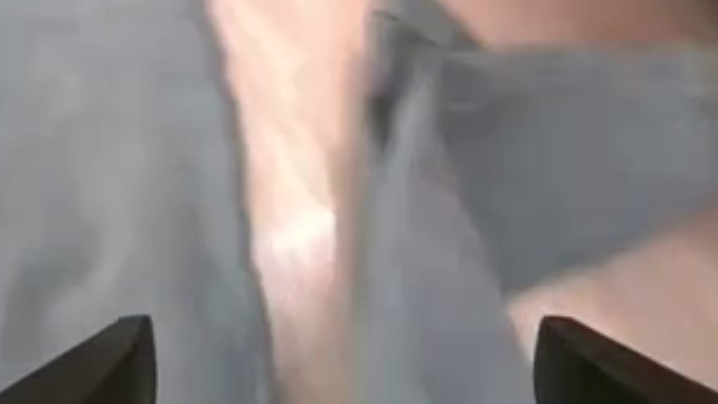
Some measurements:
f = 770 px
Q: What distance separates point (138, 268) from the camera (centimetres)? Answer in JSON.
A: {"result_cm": 28.0}
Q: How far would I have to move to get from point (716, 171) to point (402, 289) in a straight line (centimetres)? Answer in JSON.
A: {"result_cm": 13.6}
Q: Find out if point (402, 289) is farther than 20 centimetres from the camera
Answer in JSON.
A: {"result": true}
